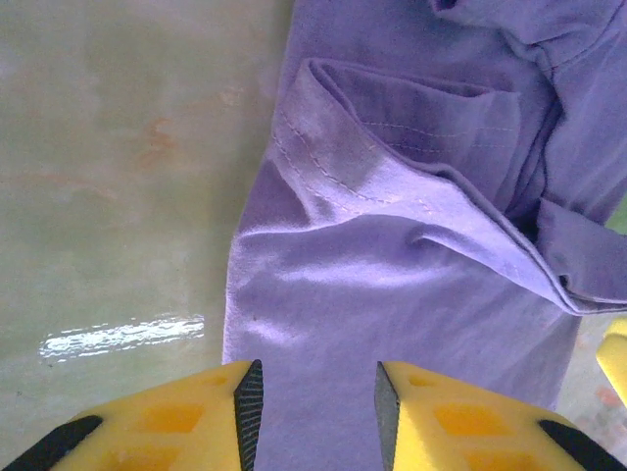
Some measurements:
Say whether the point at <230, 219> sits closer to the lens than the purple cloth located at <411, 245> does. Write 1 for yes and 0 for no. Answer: 1
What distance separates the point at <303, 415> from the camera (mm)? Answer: ~153 millimeters.
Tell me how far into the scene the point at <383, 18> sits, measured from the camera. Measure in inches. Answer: ~4.8 inches.
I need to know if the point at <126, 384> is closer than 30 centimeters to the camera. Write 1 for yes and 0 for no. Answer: 1
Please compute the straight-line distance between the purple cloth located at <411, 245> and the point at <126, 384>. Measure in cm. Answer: ~11.3 centimeters.
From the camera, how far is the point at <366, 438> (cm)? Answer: ~17.2 centimeters.
